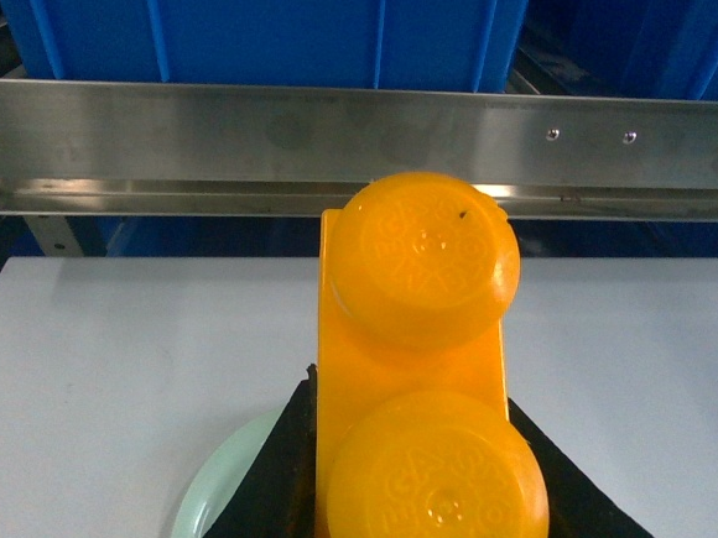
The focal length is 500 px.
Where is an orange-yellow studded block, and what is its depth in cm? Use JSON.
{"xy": [420, 339], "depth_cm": 6.8}
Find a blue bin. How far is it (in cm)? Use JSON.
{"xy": [268, 30], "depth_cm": 29.6}
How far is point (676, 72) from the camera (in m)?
0.34
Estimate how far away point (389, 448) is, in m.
0.06
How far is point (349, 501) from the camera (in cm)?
6.3
